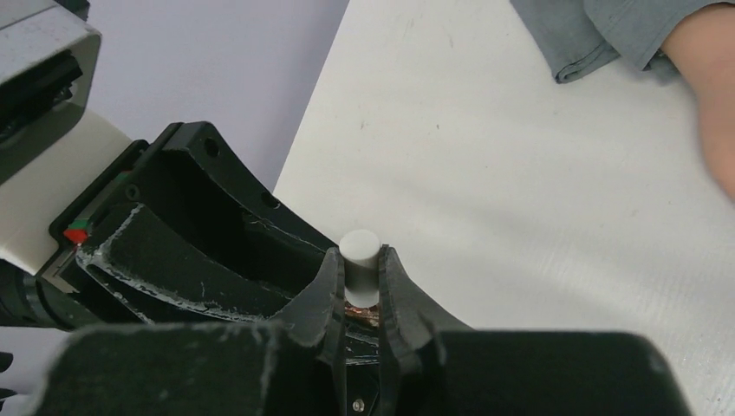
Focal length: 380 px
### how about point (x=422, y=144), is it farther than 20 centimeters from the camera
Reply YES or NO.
YES

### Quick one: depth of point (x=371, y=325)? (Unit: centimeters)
About 15.5 centimeters from the camera.

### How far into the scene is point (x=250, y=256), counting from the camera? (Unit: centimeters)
Estimated at 16.8 centimeters.

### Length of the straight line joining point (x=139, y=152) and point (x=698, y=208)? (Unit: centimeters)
roughly 36.1 centimeters

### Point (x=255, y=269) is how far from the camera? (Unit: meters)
That's 0.172 meters.

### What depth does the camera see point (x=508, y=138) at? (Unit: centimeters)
Maybe 39.2 centimeters.

